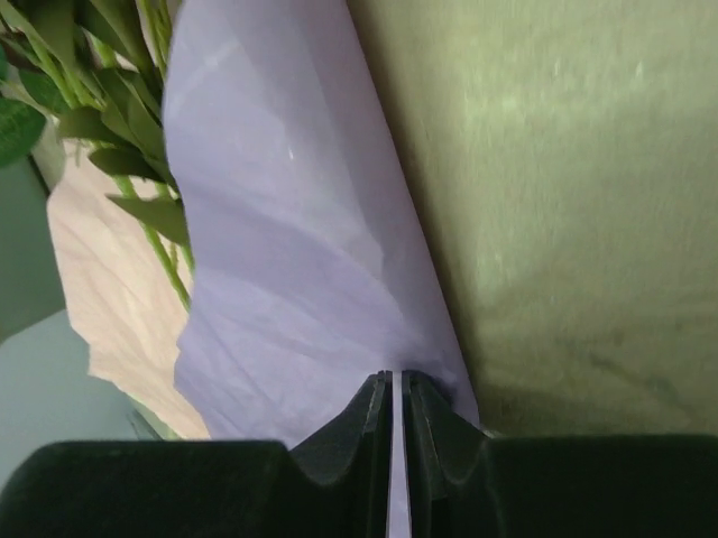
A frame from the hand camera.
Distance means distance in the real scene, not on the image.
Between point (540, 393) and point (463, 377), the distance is 2.2 cm.
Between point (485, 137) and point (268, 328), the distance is 11.8 cm.
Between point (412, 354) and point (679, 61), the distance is 9.0 cm.
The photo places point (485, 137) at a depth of 9.4 cm.
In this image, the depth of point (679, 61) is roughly 6.4 cm.
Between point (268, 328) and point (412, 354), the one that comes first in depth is point (412, 354).
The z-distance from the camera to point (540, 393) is 11.2 cm.
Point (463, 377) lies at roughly 12.8 cm from the camera.
